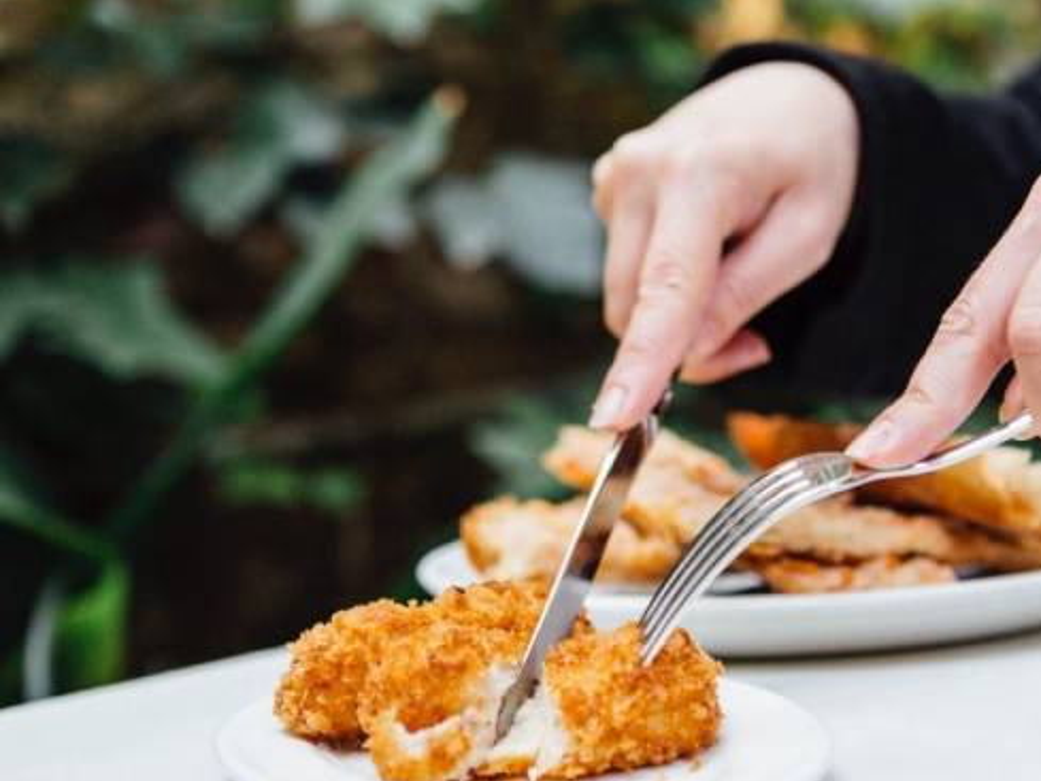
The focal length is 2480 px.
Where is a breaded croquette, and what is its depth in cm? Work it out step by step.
Position in the image: (467, 677)
Edges: (284, 677), (718, 707)
Apparent size = √((718 − 284)² + (707 − 677)²) = 435 px
Real size ≈ 11.5 cm
Distance from the camera = focal length × real size ÷ apparent size = 2480 × 11.5 ÷ 435 = 65.6 cm
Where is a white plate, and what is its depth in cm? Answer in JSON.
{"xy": [863, 611], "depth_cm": 77.3}
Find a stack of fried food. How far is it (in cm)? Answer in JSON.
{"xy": [818, 535], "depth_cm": 81.3}
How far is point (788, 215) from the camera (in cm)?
91.9
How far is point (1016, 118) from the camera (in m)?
1.091
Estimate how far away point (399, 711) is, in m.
0.640
